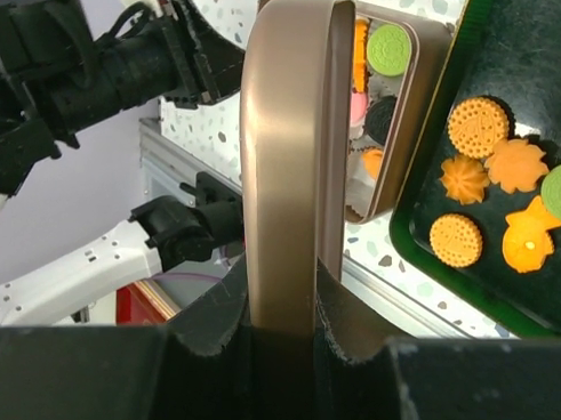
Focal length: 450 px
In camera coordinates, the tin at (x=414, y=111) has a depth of 36.8 cm.
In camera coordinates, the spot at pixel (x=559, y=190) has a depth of 31.8 cm.
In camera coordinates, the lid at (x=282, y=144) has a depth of 6.8 cm.
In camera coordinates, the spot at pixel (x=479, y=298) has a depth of 39.3 cm.
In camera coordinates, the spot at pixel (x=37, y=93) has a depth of 33.6 cm.
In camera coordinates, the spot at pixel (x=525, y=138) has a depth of 33.4 cm.
